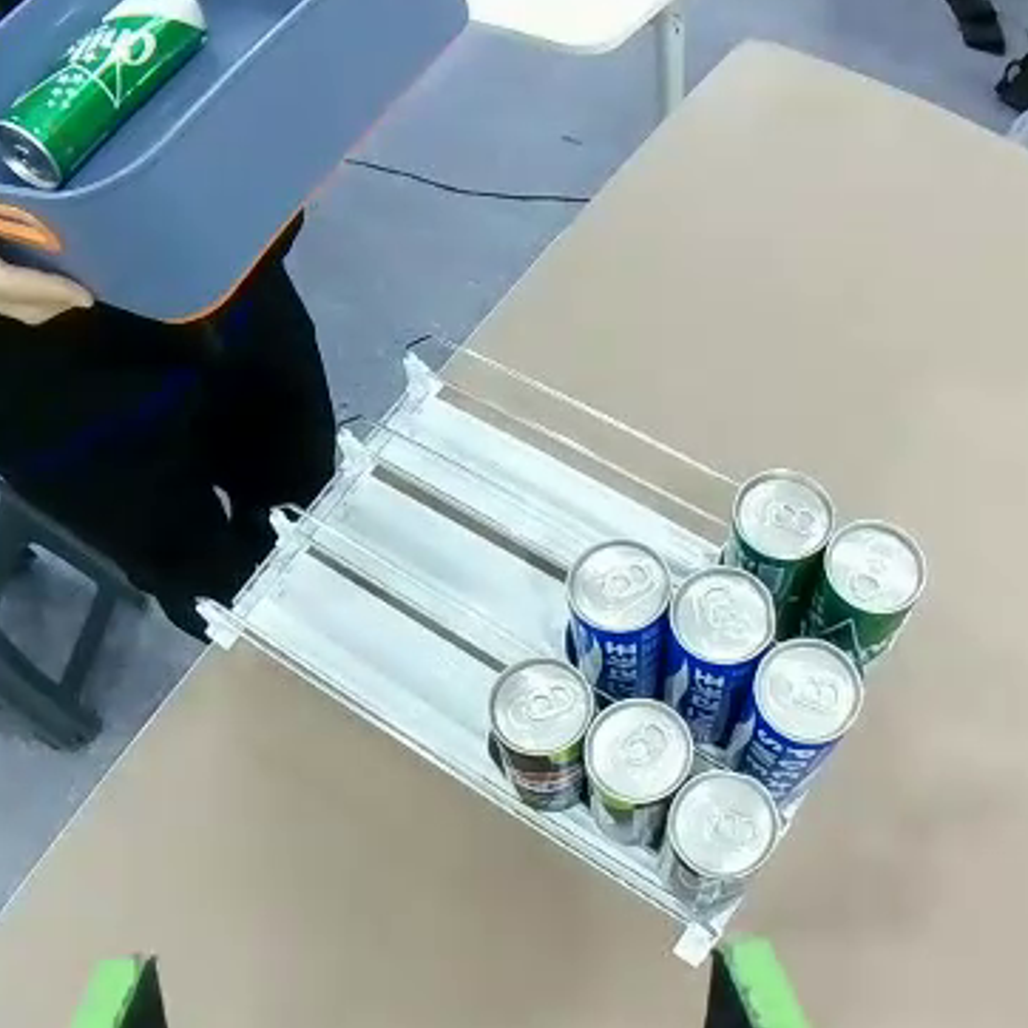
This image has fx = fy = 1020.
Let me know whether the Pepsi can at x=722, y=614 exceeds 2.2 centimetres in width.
Yes.

